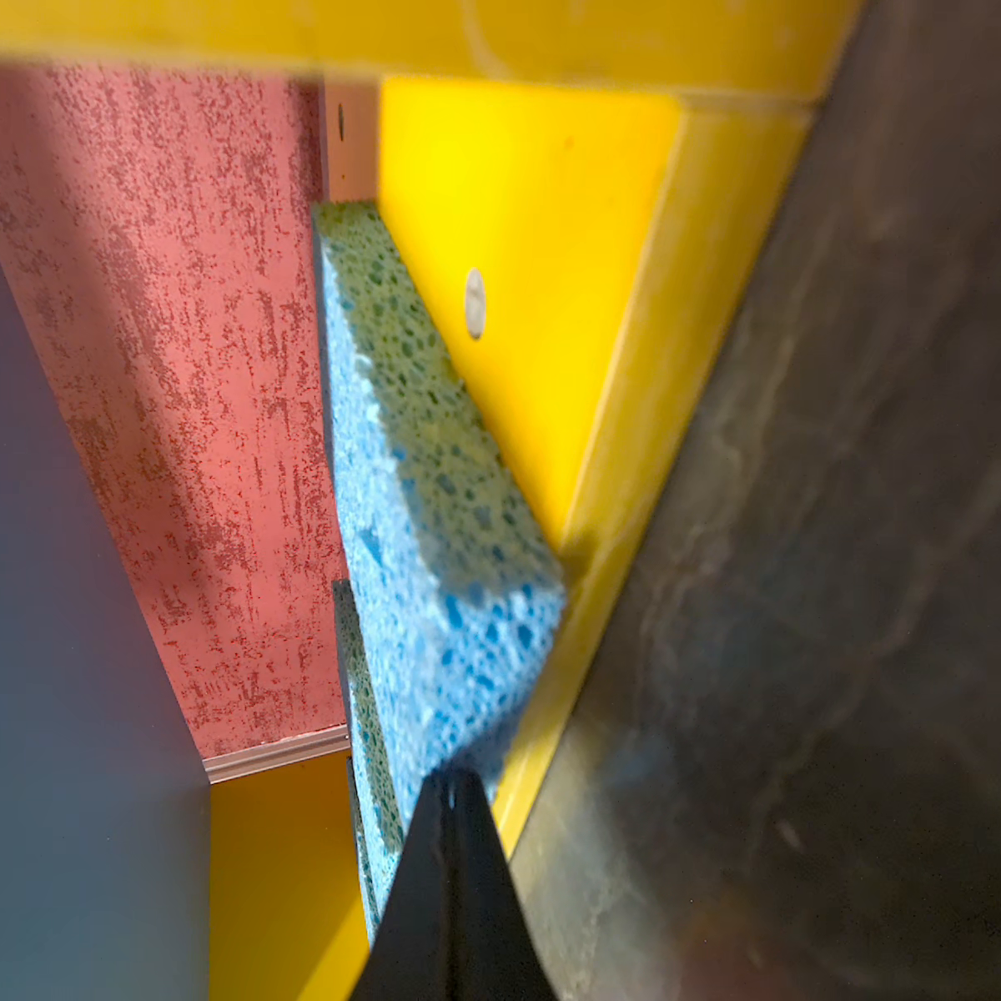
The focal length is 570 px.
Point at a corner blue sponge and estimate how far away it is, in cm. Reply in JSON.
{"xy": [478, 602], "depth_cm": 6.5}
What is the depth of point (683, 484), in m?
0.064
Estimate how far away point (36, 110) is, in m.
0.294
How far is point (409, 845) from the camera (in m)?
0.076
